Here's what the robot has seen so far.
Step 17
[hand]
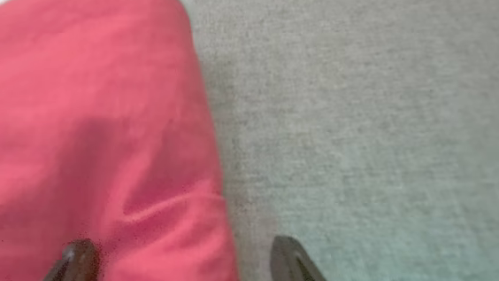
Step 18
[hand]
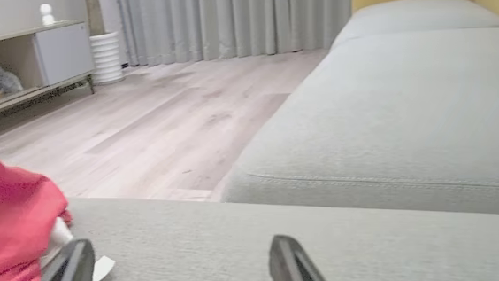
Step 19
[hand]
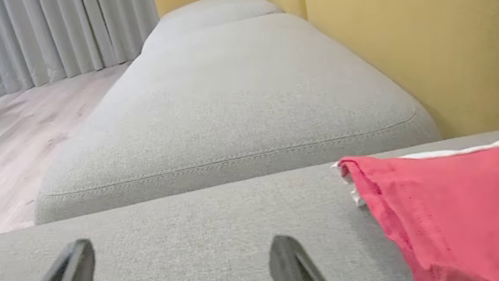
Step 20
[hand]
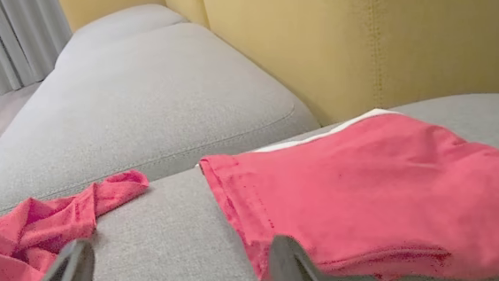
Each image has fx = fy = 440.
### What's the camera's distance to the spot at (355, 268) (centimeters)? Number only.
21.2

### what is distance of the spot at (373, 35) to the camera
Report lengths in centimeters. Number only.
57.4

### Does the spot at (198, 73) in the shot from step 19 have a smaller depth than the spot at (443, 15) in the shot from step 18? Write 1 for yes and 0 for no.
1

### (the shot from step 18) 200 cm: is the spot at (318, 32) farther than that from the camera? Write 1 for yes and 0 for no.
1

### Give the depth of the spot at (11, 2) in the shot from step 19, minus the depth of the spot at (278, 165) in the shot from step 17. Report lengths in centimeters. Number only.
322.8

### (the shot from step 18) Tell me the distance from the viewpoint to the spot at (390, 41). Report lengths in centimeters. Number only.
129.8

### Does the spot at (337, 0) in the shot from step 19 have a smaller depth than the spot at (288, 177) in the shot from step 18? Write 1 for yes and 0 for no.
0

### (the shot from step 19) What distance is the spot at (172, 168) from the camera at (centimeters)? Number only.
55.7

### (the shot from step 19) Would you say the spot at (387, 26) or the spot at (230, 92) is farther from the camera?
spot at (387, 26)

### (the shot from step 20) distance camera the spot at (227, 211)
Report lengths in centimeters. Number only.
25.5

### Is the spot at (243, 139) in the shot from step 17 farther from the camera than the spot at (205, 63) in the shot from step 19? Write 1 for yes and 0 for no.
0

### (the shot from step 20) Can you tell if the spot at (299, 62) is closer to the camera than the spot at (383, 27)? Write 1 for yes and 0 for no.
0

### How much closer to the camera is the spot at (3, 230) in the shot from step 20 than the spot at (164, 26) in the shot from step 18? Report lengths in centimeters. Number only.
361.9

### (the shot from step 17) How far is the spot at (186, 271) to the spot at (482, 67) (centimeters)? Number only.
10.8

